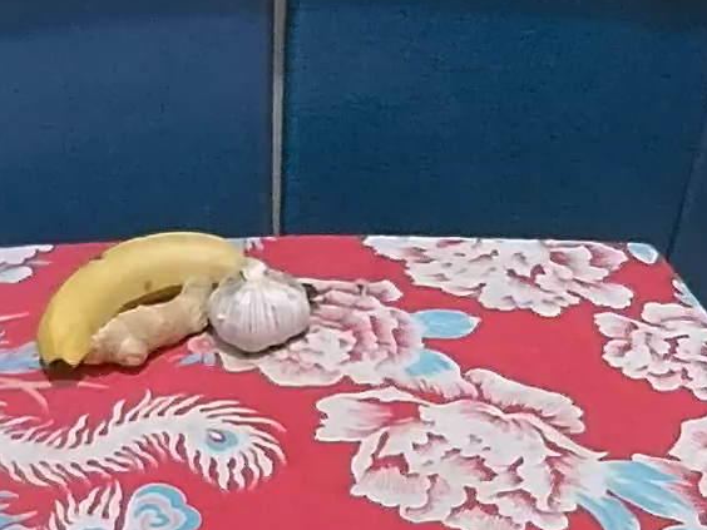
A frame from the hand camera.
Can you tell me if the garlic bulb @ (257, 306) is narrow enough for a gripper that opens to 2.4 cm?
no

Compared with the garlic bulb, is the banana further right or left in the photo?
left

